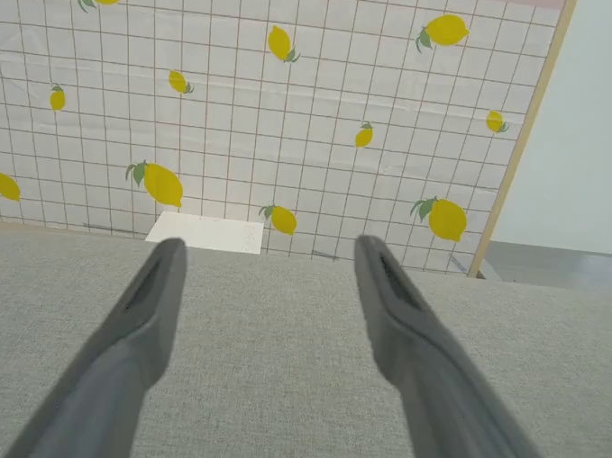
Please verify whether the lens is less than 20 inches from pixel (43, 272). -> yes
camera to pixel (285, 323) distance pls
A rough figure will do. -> about 13 inches
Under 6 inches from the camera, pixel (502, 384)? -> no
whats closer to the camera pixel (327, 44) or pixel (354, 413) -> pixel (354, 413)
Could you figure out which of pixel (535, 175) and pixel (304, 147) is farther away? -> pixel (535, 175)
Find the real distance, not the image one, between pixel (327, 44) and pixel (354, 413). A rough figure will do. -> about 27 inches
